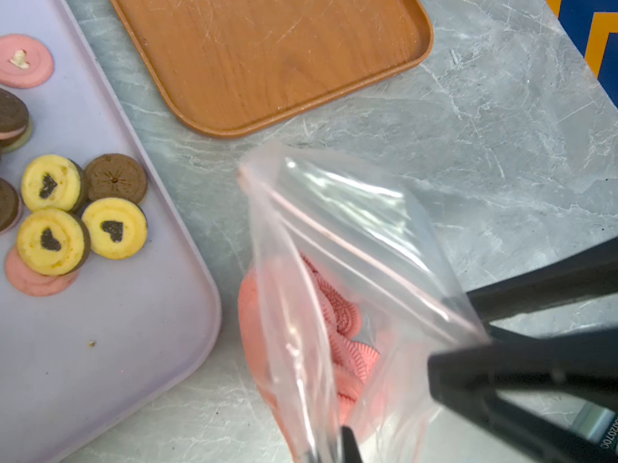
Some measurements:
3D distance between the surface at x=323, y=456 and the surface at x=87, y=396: 152mm
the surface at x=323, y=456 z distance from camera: 79mm
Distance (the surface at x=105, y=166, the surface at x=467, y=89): 281mm
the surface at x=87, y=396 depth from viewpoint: 177mm
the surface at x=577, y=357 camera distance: 74mm
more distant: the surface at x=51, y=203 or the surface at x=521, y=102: The surface at x=521, y=102
